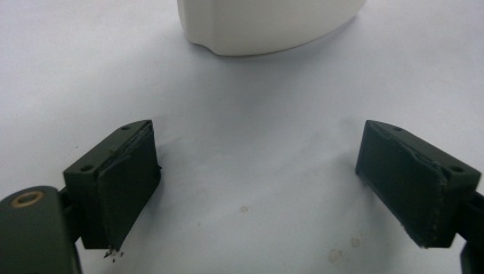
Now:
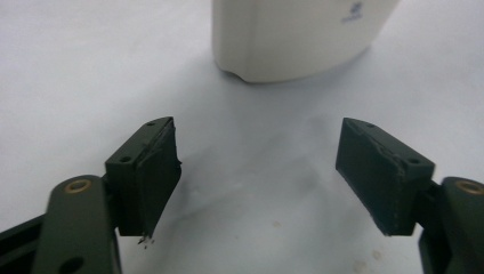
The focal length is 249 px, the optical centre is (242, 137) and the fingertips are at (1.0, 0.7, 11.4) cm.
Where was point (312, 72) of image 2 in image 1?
[292, 44]
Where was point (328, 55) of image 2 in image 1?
[308, 24]
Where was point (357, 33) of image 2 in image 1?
[341, 3]
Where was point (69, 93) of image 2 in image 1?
[21, 68]
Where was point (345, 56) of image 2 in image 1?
[329, 26]
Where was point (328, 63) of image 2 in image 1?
[310, 34]
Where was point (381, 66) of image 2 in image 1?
[370, 38]
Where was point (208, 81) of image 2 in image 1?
[177, 54]
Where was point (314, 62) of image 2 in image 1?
[293, 31]
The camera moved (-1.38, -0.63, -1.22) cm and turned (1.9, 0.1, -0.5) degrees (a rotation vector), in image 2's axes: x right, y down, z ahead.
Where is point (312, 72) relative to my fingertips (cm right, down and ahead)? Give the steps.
In image 1: (292, 44)
Lens distortion: small
Corrected for the turn = (292, 44) rotated by (-1.9, -0.1, 0.5) degrees = (292, 54)
Parallax in x = 292 - 312 = -20 px
Pixels from centre = 292 - 242 = 50 px
Depth = (focal length * move right - pixels from centre * move ahead) / parallax = (249 * (-1.38) - 50 * (-1.22)) / (-20) = (-343.62 - (-61)) / (-20) = -282.62 / (-20) = 14.1 cm
Right of the camera = (x - centre x) * depth / focal length = (312 - 242) * 14.1 / 249 = 4.0 cm
Down from the camera = (y - centre y) * depth / focal length = (72 - 137) * 14.1 / 249 = -3.7 cm
Offset = (right, down, depth) - fingertips = (4.0, -3.7, 14.1) - (1.0, 0.7, 11.4) = (3.0, -4.4, 2.7) cm
Would the fingertips close on that exact spot? no
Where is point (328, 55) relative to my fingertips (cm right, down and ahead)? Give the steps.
In image 1: (308, 24)
Lens distortion: small
Corrected for the turn = (308, 24) rotated by (-1.9, -0.1, 0.5) degrees = (308, 34)
Parallax in y = 34 - 55 = -21 px
Pixels from centre = 34 - 137 = -103 px
Depth = (focal length * move down - pixels from centre * move ahead) / parallax = (249 * (-0.63) - (-103) * (-1.22)) / (-21) = (-156.87 - 125.66) / (-21) = -282.53 / (-21) = 13.5 cm
Right of the camera = (x - centre x) * depth / focal length = (328 - 242) * 13.5 / 249 = 4.7 cm
Down from the camera = (y - centre y) * depth / focal length = (55 - 137) * 13.5 / 249 = -4.4 cm
Offset = (right, down, depth) - fingertips = (4.7, -4.4, 13.5) - (1.0, 0.7, 11.4) = (3.7, -5.1, 2.1) cm
Would the fingertips close on that exact spot? no
